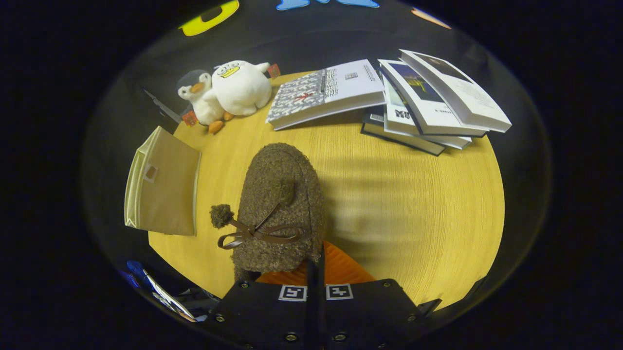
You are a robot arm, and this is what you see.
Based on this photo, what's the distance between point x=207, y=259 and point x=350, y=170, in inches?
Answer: 15.4 inches.
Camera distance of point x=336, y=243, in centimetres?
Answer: 23.0 centimetres.
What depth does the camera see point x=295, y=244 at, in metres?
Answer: 0.105 metres.
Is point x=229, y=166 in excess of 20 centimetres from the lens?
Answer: Yes.
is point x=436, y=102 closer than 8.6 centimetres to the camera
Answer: No.
